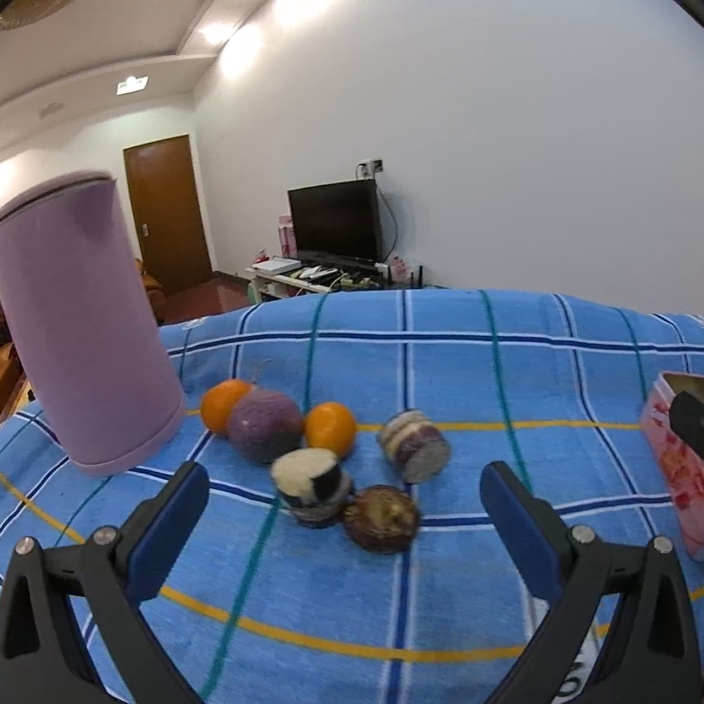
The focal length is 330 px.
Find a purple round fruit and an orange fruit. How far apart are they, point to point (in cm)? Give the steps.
Purple round fruit: at (266, 421), depth ≈ 20.1 cm
Orange fruit: at (330, 426), depth ≈ 21.4 cm
Difference in the image plane ≈ 3.9 cm
Depth difference = 21.4 - 20.1 = 1.3 cm
Straight-line distance = √(difference in the image plane² + depth difference²) = √(3.9² + 1.3²) = 4.1 cm
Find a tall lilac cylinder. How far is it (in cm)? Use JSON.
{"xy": [95, 360], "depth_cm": 19.0}
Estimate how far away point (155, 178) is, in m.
3.151
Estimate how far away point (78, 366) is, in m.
0.182
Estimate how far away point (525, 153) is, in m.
0.933
